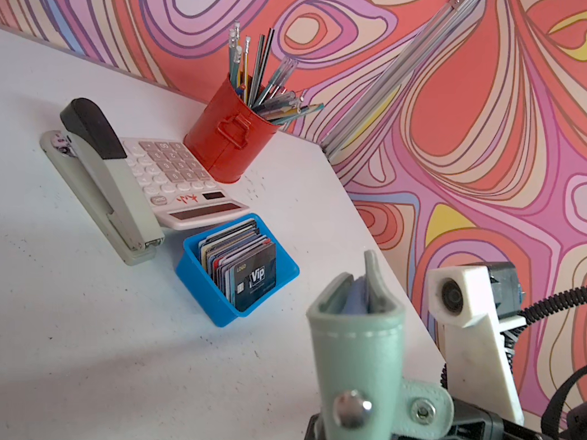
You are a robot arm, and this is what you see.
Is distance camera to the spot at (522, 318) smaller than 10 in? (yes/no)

yes

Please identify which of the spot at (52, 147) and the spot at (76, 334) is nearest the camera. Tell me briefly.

The spot at (76, 334) is nearer the lens.

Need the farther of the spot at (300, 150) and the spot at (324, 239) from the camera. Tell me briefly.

The more distant is the spot at (300, 150).

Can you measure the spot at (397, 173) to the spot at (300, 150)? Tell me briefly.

It's about 9.0 in.

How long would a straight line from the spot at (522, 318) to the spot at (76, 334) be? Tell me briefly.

My estimate is 12.8 in.

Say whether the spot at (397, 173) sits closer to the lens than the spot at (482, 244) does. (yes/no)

no

